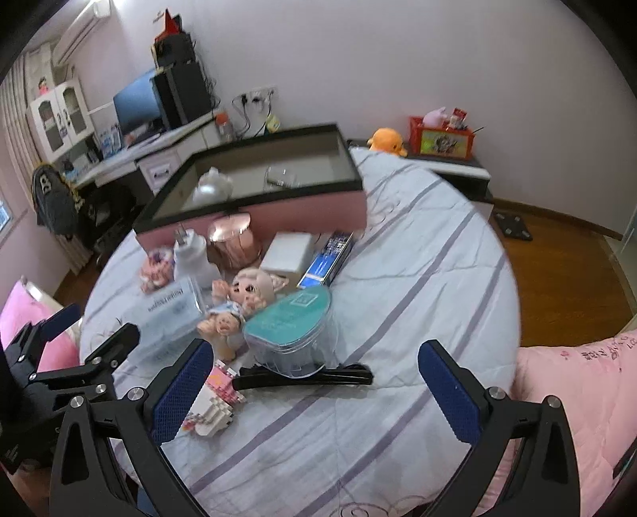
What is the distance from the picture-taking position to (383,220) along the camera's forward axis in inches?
10.44

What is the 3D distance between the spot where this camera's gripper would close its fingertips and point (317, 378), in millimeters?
38

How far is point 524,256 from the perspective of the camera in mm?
1045

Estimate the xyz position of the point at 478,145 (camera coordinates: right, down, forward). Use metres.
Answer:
(1.005, -0.777, 1.100)

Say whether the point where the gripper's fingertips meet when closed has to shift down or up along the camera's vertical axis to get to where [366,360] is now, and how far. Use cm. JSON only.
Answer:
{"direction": "down", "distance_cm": 2.7}

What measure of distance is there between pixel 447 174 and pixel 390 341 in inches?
43.25

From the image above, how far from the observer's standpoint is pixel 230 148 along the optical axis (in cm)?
39.7

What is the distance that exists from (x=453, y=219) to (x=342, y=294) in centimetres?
16.8

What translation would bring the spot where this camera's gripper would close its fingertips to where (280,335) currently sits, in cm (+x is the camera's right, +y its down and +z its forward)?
(-2.2, 0.1, 1.4)

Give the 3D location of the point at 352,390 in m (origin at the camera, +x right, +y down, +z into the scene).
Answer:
(0.026, 0.080, 0.152)

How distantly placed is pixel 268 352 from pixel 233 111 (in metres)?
1.580

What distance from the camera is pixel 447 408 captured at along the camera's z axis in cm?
7.4

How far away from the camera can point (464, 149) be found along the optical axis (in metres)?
0.976

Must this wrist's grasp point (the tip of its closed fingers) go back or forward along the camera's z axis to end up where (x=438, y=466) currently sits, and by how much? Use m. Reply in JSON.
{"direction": "back", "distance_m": 0.024}

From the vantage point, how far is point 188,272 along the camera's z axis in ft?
0.728

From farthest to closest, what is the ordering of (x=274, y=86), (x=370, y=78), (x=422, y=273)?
(x=274, y=86) → (x=370, y=78) → (x=422, y=273)

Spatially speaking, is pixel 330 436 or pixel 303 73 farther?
pixel 303 73

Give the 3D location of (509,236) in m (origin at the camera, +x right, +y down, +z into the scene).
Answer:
(1.205, -0.222, 1.155)

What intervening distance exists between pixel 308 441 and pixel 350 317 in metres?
0.100

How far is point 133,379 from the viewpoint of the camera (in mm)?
168

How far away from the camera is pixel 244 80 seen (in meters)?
1.075

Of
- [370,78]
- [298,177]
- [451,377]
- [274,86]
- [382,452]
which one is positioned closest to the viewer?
[451,377]

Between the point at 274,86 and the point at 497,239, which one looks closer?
the point at 497,239

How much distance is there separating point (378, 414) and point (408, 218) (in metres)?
0.209

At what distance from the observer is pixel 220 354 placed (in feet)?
0.580

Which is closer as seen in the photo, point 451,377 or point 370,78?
point 451,377

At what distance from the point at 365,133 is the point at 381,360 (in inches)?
55.59
